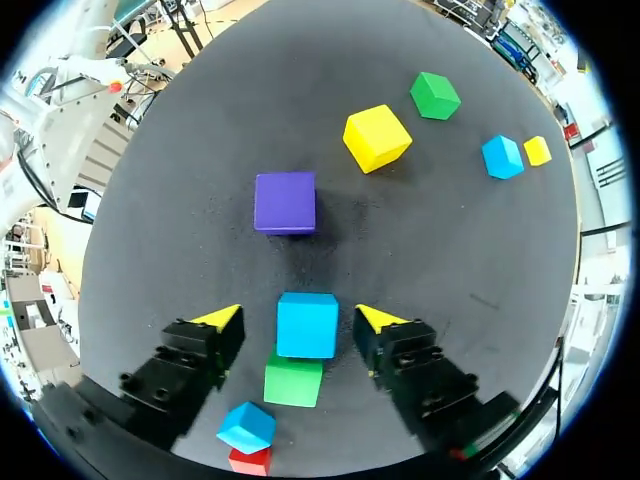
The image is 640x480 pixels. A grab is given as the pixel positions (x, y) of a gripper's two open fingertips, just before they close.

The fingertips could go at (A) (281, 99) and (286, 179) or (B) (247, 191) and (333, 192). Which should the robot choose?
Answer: B

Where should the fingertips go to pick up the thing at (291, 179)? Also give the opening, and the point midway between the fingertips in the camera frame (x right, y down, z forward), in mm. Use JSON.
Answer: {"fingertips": [[247, 210], [332, 209]], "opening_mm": 51, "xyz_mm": [-10, -14, 124]}

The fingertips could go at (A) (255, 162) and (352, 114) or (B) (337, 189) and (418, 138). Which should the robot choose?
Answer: B

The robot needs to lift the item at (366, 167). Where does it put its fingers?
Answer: [[327, 173], [408, 126]]

